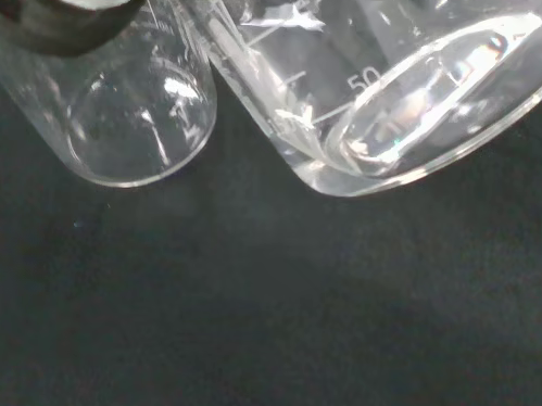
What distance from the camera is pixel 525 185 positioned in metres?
0.223

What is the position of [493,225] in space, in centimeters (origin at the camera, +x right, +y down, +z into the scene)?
(7.2, 0.7, 21.8)

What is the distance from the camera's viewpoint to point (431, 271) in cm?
21.3

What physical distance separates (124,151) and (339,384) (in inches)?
4.49

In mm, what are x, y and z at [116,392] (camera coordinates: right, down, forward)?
(-48, 59, 205)

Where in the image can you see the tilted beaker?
(426, 79)

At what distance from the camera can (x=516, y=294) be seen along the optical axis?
206mm

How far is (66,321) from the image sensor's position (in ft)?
0.716

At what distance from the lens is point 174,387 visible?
204 millimetres

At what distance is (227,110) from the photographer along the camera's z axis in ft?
0.826

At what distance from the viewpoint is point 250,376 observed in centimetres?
20.3

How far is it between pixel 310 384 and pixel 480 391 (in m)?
0.049

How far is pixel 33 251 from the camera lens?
23.2cm

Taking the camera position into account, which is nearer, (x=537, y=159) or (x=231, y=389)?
(x=231, y=389)

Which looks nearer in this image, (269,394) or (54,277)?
(269,394)

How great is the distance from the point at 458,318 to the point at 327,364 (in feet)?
0.139

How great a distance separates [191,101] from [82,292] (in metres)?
0.081
